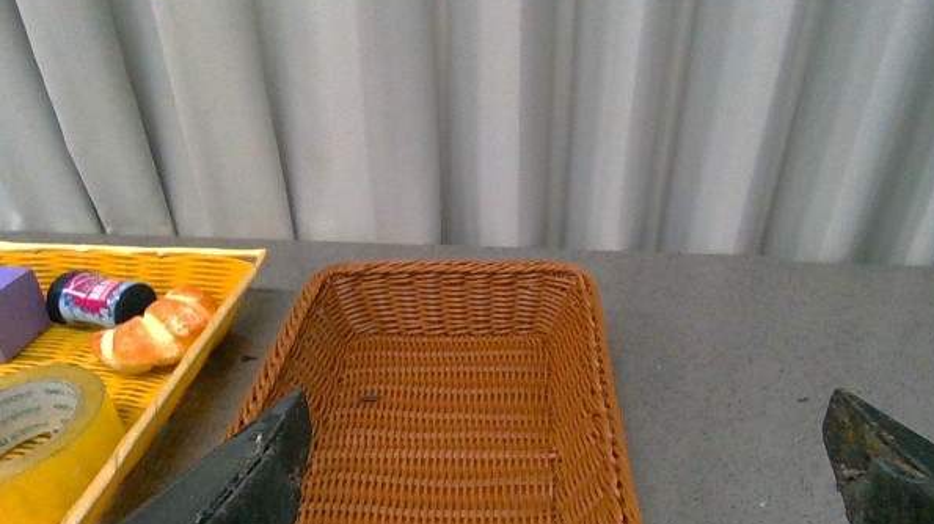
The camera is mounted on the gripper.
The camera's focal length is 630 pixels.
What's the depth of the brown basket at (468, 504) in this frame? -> 403 millimetres
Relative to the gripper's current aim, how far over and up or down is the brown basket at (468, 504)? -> Left by 31 millimetres, down by 266 millimetres
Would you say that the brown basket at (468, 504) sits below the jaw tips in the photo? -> Yes
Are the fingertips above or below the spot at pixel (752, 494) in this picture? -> Above
